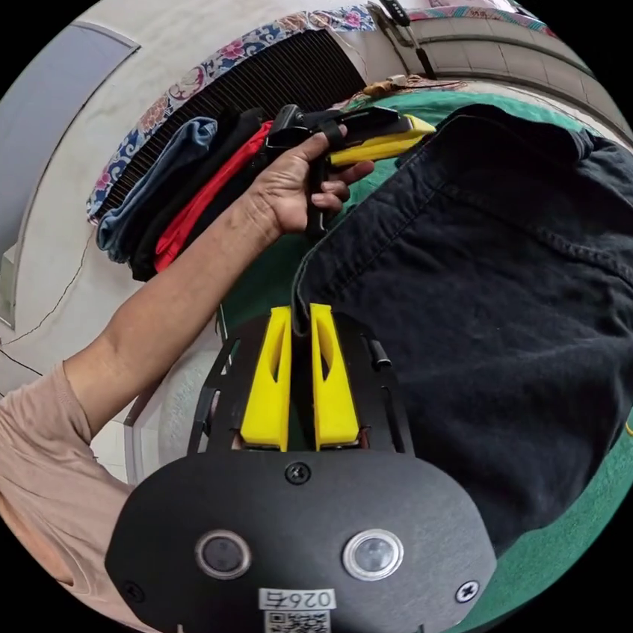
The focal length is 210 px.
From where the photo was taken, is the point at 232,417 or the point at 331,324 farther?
the point at 331,324

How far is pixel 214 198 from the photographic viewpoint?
0.276 meters

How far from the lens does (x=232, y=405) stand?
6.6 cm

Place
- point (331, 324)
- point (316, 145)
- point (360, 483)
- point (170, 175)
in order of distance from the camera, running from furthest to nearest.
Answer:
point (170, 175), point (316, 145), point (331, 324), point (360, 483)

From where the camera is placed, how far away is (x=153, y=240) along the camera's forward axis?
272 mm

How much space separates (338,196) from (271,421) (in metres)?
0.203

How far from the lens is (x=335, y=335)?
0.095 metres

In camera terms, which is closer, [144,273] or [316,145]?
[316,145]

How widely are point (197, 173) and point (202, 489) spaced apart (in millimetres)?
356

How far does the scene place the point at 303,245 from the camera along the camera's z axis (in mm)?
250

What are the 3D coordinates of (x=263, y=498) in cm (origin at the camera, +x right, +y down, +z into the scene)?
(-1.2, 4.4, 3.9)

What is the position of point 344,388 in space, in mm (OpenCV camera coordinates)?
(10, 26, 74)

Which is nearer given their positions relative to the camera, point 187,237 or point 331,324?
point 331,324

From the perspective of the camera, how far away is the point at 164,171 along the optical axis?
8.32 inches

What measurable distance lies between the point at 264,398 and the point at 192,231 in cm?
33.3

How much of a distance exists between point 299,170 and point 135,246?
1.096 ft

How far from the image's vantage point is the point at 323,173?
18.0 centimetres

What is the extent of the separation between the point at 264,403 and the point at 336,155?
217 millimetres

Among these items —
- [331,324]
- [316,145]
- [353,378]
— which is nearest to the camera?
[353,378]

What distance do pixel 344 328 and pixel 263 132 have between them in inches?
12.51

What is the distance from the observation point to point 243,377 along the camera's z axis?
7.6 cm

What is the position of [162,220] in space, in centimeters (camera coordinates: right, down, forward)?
(-24.5, -15.3, 25.8)

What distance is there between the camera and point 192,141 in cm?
19.6
